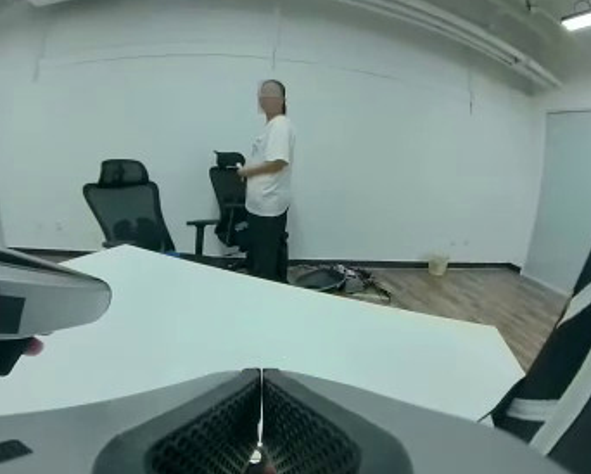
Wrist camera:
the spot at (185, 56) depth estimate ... 208 cm.
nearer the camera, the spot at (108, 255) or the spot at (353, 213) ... The spot at (108, 255).
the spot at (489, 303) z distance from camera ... 243 cm.
